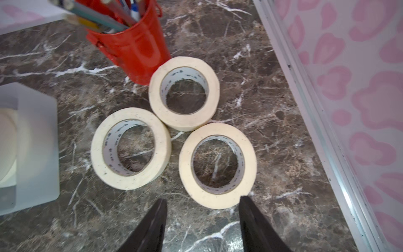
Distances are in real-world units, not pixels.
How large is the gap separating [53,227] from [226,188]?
279 millimetres

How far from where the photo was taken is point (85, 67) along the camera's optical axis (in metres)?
0.278

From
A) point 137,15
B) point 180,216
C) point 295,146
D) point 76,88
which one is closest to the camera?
point 137,15

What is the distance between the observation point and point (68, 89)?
269mm

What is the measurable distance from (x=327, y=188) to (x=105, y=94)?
421mm

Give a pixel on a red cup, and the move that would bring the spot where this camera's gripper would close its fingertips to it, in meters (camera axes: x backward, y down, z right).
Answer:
(135,50), offset (-0.094, -0.146, -0.087)

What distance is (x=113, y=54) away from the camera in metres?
0.192

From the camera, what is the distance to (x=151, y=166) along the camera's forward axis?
0.677 feet

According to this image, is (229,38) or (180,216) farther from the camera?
(229,38)

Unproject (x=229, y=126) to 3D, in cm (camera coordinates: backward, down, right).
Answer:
(-21.8, 0.1, 4.5)

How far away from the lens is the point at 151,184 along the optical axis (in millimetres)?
236

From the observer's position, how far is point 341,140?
29.8cm

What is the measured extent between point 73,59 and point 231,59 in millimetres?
318

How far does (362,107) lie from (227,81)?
0.240 metres

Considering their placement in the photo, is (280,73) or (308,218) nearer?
(308,218)

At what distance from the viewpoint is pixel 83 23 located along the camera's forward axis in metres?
0.131

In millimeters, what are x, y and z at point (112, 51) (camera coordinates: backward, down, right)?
(-186, -92, -116)

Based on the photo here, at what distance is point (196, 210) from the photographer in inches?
8.99
